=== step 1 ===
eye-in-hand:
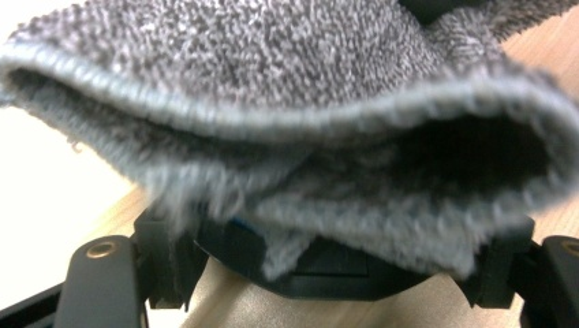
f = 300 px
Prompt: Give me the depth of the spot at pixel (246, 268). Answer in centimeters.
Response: 8 cm

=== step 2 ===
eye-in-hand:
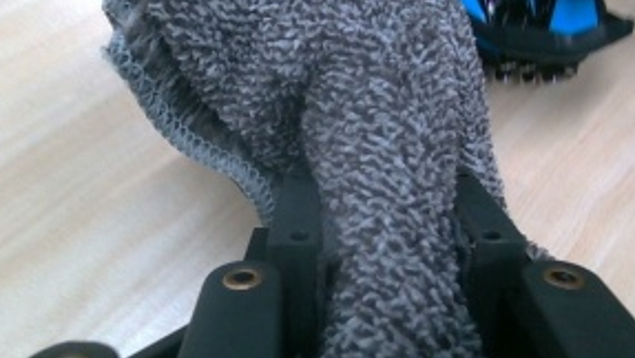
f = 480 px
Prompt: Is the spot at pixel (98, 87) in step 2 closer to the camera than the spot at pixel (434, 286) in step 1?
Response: no

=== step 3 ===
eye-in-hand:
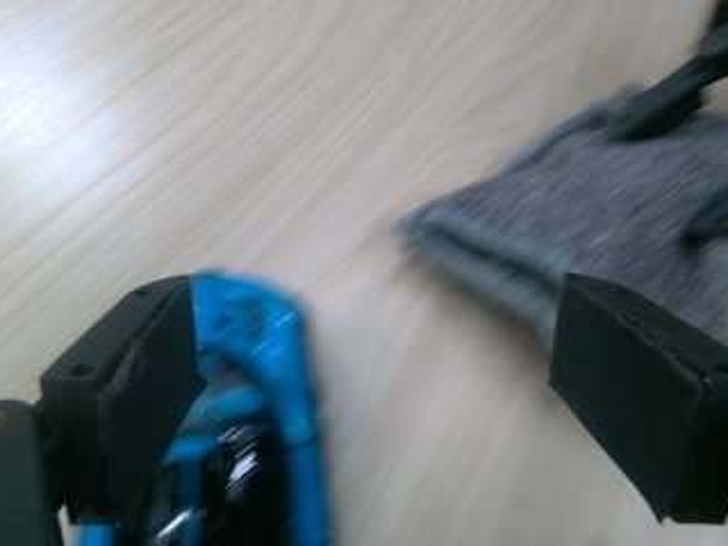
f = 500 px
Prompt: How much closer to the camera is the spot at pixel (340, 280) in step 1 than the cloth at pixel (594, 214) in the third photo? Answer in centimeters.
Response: 10 cm

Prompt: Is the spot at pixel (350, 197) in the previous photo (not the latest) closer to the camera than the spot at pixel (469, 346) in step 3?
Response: yes

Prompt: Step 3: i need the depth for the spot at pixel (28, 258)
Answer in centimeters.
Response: 18 cm

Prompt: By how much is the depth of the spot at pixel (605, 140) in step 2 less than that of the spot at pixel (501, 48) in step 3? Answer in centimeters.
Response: 9 cm

